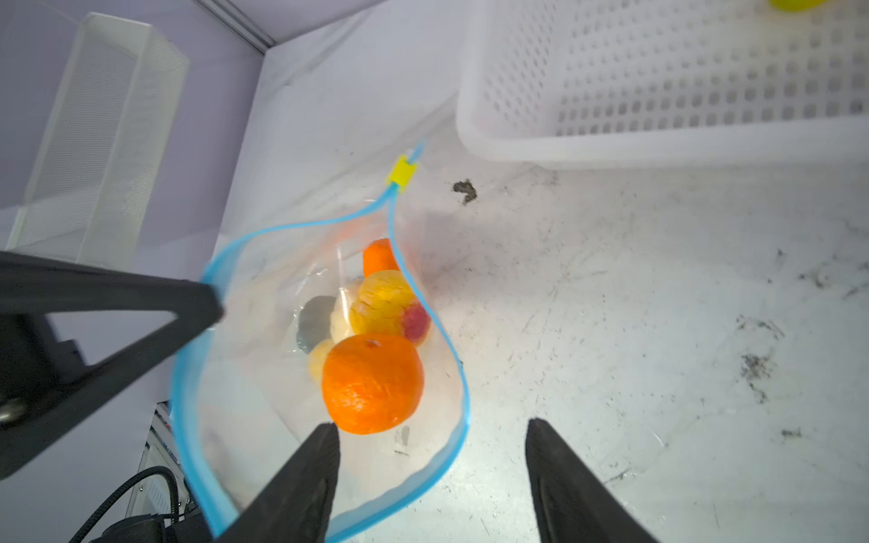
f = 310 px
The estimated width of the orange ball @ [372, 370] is 2.4 in.
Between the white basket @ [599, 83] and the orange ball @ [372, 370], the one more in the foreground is the orange ball.
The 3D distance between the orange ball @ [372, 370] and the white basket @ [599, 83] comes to 11.3 in.
